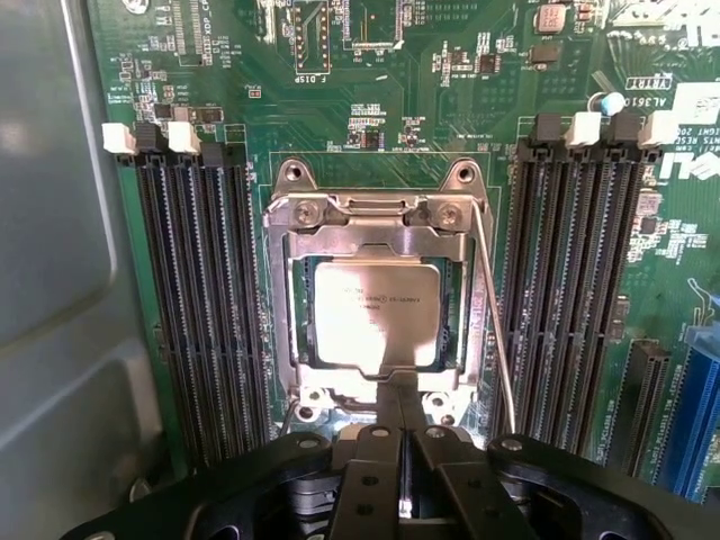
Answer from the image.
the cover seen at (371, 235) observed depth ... 5.7 inches
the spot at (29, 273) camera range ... 4.8 inches
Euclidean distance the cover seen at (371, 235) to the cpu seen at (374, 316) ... 1.1 inches
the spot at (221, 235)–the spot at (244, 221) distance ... 0.4 inches
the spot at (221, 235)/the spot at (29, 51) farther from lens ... The spot at (221, 235)
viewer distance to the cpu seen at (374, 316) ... 6.0 inches
